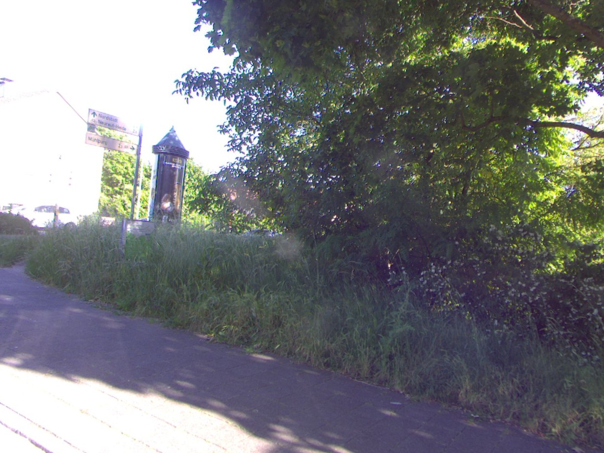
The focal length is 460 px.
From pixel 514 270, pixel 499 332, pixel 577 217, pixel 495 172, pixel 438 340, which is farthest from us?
pixel 495 172

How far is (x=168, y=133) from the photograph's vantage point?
74.7 feet

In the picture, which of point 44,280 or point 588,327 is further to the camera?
point 44,280

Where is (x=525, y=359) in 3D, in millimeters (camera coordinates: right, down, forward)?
(2784, 1591, 5431)

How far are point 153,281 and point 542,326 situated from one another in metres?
6.24

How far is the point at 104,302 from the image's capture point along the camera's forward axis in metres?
7.57

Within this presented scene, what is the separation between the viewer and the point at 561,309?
6618 millimetres

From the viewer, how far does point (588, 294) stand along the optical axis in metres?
6.33

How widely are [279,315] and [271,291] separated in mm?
1193

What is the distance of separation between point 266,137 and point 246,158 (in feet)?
8.48

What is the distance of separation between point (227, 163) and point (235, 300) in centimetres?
586

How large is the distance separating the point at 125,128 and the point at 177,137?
14.2 metres

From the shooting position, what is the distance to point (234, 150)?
11.2 m

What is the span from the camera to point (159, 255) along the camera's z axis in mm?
7631

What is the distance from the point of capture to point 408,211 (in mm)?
7436

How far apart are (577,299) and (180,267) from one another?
6.17 metres

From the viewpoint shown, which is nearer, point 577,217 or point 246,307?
point 246,307

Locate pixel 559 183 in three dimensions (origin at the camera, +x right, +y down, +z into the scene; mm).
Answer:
(5985, -976, 10257)

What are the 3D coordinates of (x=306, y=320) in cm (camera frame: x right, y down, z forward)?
(7, 117, 591)

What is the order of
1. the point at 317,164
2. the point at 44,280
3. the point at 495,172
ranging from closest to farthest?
1. the point at 317,164
2. the point at 44,280
3. the point at 495,172

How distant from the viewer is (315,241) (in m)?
8.82

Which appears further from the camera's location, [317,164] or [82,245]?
[82,245]

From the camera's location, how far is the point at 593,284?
620cm
